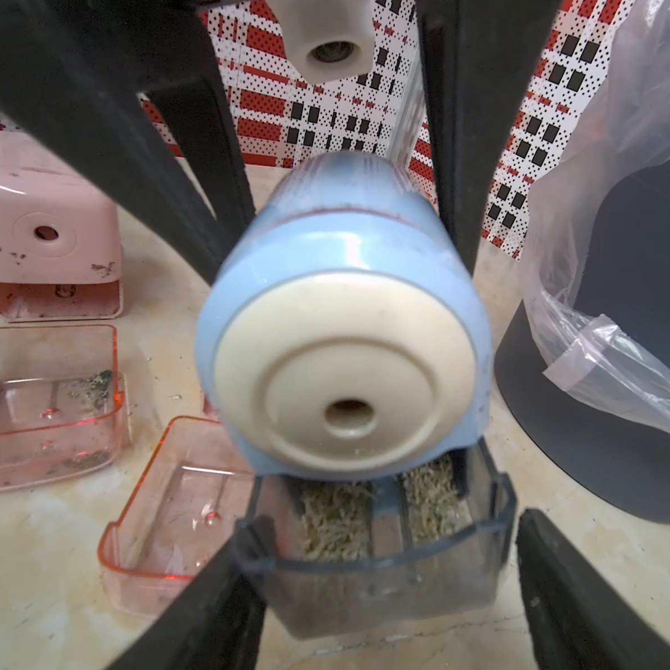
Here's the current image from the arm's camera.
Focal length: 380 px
how much do i slide the jaws over and up or down so they're lined up on the light blue pencil sharpener at (342, 325)
(Unit: centimeters) Digits only. Count left and down as positive.
(+0.8, -6.3)

how much do i slide the jaws over and up or down so they're lined up on the pink sharpener at (41, 230)
(Unit: centimeters) Digits only. Count left and down as positive.
(+17.0, -4.7)

How far forward until the jaws are level with the pink sharpener at (41, 230), in centimeters? Digits only.
11.7

